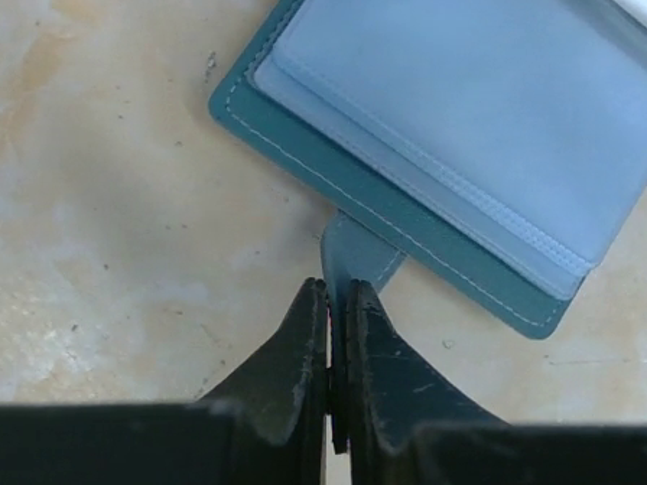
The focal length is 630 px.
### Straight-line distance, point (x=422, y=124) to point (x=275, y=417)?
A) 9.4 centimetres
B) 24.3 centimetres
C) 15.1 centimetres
A

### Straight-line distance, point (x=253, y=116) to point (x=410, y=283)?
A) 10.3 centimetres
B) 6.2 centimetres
B

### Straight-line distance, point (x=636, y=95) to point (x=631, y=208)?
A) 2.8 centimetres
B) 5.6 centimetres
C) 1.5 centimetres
A

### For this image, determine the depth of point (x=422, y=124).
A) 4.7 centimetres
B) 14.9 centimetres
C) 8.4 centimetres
B

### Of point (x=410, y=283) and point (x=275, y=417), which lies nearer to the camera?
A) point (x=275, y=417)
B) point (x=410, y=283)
A

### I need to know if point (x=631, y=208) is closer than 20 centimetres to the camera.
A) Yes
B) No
A

